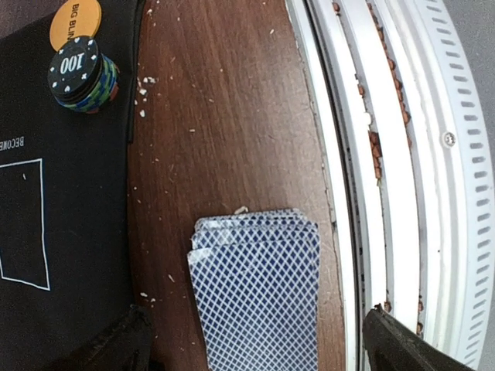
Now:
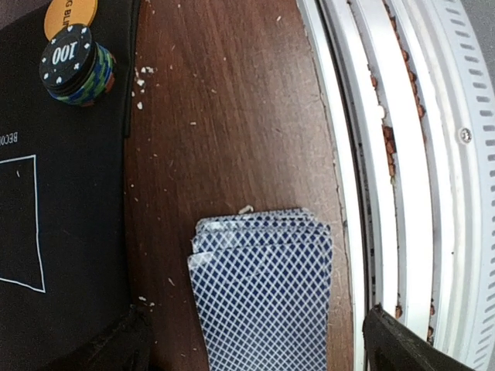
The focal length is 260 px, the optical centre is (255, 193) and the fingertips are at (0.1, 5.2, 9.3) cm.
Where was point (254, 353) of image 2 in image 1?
[249, 345]
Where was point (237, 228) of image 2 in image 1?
[233, 226]
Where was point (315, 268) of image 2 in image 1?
[305, 263]
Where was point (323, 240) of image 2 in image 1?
[311, 237]
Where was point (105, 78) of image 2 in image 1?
[110, 87]
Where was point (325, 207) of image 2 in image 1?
[314, 208]
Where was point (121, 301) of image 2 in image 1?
[122, 298]
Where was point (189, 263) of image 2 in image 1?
[189, 259]
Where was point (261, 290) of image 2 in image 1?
[255, 284]
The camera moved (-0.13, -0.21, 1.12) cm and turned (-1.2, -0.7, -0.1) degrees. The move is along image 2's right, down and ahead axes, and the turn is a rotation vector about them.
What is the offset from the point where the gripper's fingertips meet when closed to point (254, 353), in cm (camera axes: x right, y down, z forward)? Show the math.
In image 1: (249, 345)
Lens distortion: too large to triangulate
Depth ≈ 10.8 cm
Right of the camera ≈ -0.1 cm
Down from the camera ≈ 7.6 cm
Offset = (right, down, depth) - fingertips = (-0.1, 7.6, 10.8) - (0.1, 5.2, 9.3) = (-0.2, 2.4, 1.5) cm
Between the fingers? no
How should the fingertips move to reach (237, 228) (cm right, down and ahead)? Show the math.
In image 1: (233, 226)
Lens distortion: small
With the camera's turn undone = (233, 226) rotated by (1.2, 0.7, 0.1) degrees = (236, 220)
Disparity in y = 220 - 228 = -8 px, too small to triangulate
Depth ≈ 11.4 cm
Right of the camera = (x - centre x) · depth / focal length = (237 - 255) · 11.4 / 260 = -0.8 cm
Down from the camera = (y - centre y) · depth / focal length = (228 - 193) · 11.4 / 260 = 1.5 cm
Offset = (right, down, depth) - fingertips = (-0.8, 1.5, 11.4) - (0.1, 5.2, 9.3) = (-0.9, -3.7, 2.1) cm
Between the fingers? no
